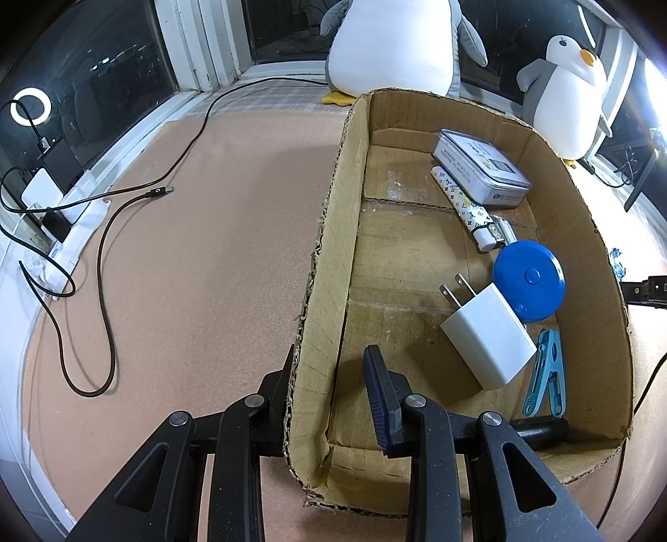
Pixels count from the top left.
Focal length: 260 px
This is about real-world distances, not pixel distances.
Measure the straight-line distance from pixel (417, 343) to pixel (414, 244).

0.068 m.

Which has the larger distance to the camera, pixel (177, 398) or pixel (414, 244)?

Pixel (414, 244).

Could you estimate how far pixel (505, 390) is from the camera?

0.115 m.

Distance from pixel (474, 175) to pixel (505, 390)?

0.142 m.

